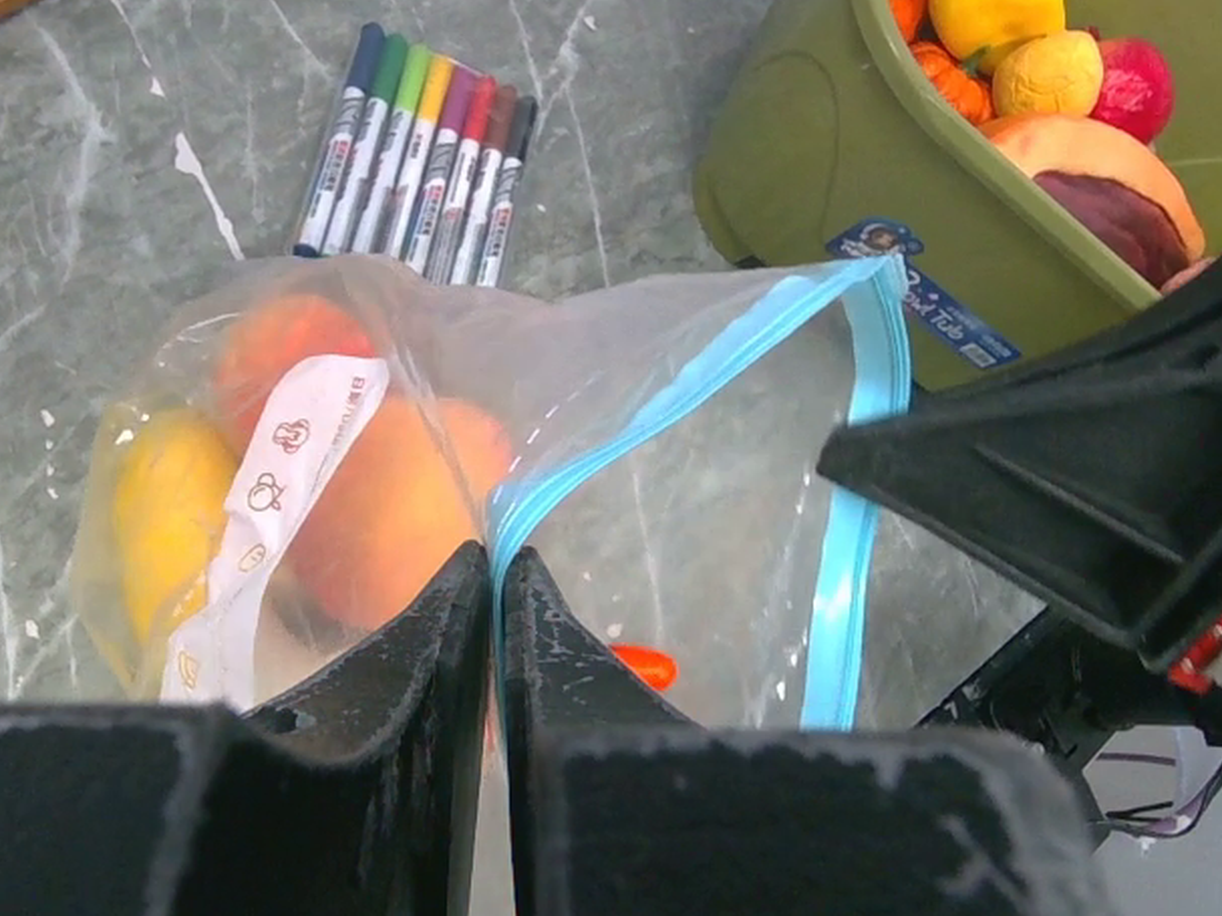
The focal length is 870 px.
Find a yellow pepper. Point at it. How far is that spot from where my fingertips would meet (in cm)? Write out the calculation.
Where the fingertips would meet: pixel (497, 556), depth ~ 14.9 cm
Yellow pepper: pixel (971, 15), depth ~ 50.4 cm
Ahead = object depth - fingertip depth = 50.4 - 14.9 = 35.5 cm
Right of the fingertips ~ 26.3 cm
Down from the fingertips ~ -27.5 cm
Distance = sqrt(ahead**2 + right**2 + down**2) = sqrt(35.5**2 + 26.3**2 + (-27.5)**2) = 52.0 cm
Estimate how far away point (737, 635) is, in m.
0.446
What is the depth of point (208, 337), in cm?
36.2
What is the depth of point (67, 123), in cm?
37.6
